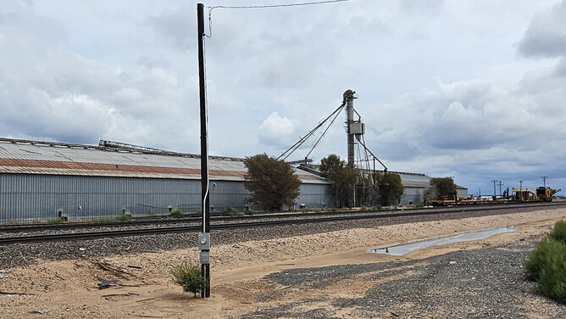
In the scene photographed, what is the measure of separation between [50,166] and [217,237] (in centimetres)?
2382

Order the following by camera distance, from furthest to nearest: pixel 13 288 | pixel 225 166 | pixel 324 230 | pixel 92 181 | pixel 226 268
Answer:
pixel 225 166 > pixel 92 181 > pixel 324 230 > pixel 226 268 > pixel 13 288

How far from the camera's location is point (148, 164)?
1984 inches

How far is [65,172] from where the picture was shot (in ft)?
128

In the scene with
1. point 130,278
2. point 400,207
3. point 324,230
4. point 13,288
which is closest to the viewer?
point 13,288

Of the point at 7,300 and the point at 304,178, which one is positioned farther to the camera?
the point at 304,178

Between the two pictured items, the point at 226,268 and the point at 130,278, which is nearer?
the point at 130,278

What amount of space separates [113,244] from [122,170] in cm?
2926

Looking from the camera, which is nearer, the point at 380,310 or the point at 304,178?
the point at 380,310

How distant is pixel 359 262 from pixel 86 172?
1150 inches

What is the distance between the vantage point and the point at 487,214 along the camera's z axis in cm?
5384

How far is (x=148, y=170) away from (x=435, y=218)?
89.4 feet

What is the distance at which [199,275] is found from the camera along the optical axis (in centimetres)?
1251

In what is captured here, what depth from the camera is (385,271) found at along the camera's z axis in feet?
53.4

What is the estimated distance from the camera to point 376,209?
6483 cm

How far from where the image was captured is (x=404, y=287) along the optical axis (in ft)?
42.3

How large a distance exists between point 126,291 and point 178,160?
146 ft

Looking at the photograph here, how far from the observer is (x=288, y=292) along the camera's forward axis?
1311 cm

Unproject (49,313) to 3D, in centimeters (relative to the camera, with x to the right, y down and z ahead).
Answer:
(-503, 332, 1004)

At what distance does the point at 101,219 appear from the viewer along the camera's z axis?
39386 mm

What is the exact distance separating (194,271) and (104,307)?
2.47m

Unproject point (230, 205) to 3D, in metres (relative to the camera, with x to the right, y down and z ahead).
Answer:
(-6.21, 5.42, 56.06)

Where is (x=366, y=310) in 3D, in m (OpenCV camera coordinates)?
(1.78, 3.25, 10.52)
